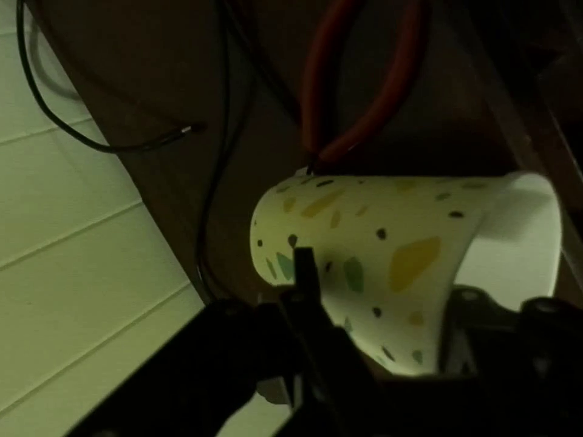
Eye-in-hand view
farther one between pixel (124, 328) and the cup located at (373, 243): pixel (124, 328)
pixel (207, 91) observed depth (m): 0.280
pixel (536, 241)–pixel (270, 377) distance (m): 0.117
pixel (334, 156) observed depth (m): 0.227
